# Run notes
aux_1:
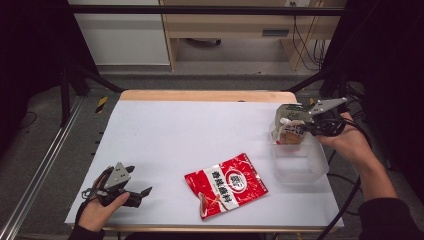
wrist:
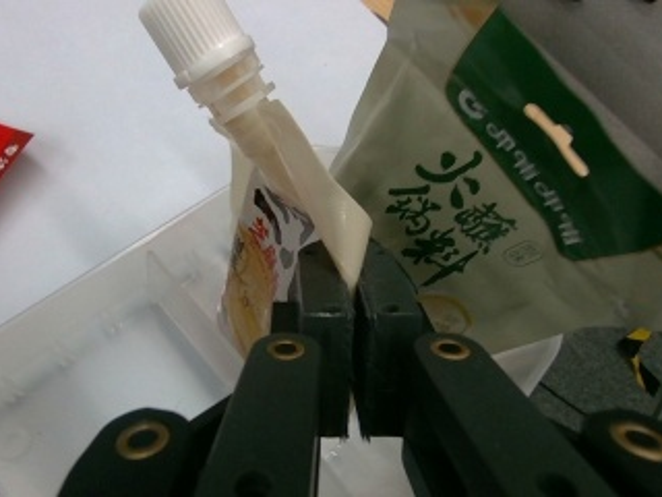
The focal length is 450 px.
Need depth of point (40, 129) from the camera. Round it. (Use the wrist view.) Approximately 24 centimetres.
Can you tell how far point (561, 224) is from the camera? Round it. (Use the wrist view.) About 15 centimetres.
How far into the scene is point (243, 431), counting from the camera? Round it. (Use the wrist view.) Maybe 5 centimetres.
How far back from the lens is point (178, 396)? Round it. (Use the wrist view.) It's about 22 centimetres away.
